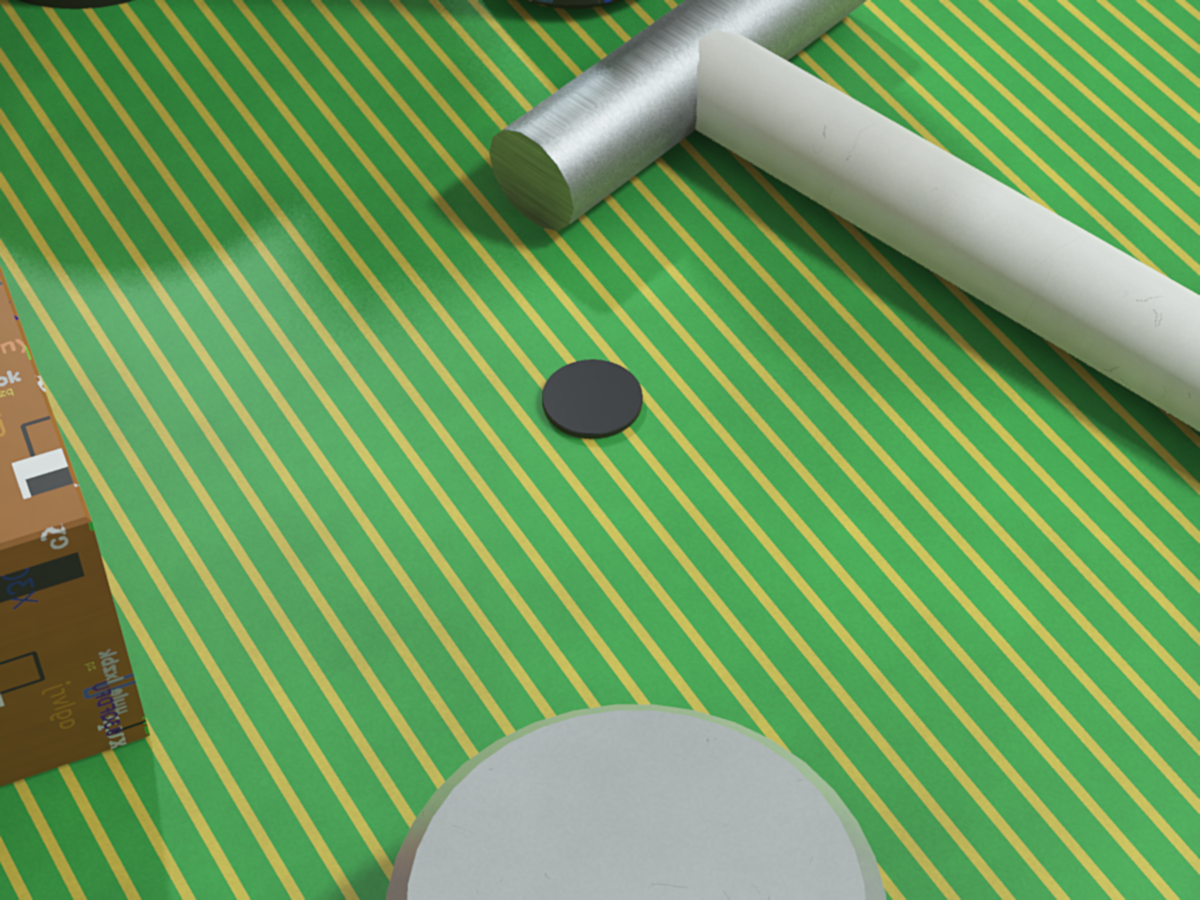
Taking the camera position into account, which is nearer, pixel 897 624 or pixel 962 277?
pixel 897 624

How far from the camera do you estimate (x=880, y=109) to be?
572 millimetres

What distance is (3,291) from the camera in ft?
1.436

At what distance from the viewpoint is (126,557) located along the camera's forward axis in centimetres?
48.3

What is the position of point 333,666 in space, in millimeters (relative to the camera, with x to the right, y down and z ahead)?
(-53, 43, 464)

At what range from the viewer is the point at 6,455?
411 millimetres

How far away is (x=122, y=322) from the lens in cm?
52.6

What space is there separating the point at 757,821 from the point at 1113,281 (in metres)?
0.162

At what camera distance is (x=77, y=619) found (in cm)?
42.0

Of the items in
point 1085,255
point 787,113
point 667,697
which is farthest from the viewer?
point 787,113

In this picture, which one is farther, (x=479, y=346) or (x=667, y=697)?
(x=479, y=346)

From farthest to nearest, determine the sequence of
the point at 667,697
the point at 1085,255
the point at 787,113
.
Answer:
1. the point at 787,113
2. the point at 1085,255
3. the point at 667,697

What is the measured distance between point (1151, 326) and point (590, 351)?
122mm

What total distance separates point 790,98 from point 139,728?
0.208 metres

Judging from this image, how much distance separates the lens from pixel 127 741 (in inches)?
17.77

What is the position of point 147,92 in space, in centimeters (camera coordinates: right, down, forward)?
(-11.2, -8.9, 57.8)

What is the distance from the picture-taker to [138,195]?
0.553m

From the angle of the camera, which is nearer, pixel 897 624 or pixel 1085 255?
pixel 897 624

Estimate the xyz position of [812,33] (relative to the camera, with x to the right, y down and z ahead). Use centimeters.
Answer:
(5.2, -10.2, 57.3)

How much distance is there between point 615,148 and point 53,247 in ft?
0.435

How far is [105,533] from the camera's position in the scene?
0.487 metres

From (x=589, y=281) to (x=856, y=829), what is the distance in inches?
6.86

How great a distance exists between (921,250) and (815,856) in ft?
0.569
